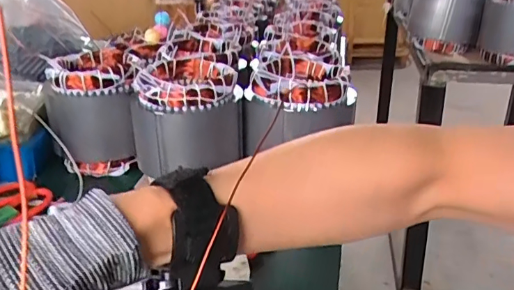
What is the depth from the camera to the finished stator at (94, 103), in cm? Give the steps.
Opposite edges: (100, 41), (100, 176)
True size across the line of sight ≈ 21.0 cm
Apparent size = 176 − 41 = 135 px
Focal length ≈ 490 px
Distance from the camera = focal length × true size ÷ apparent size = 490 × 21.0 ÷ 135 = 76.2 cm
